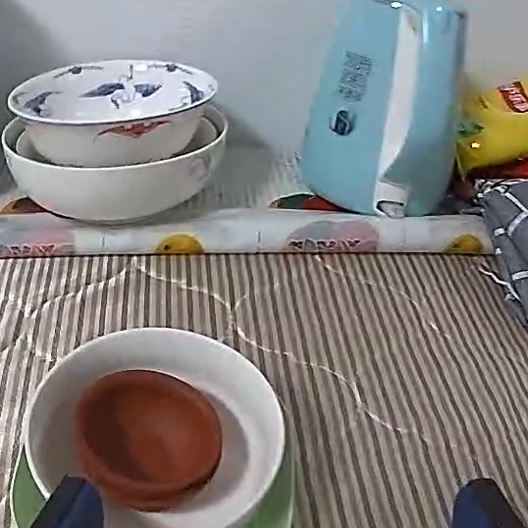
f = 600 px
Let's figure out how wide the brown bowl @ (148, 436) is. 2.8 in
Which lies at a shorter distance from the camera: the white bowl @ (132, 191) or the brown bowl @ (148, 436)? the brown bowl
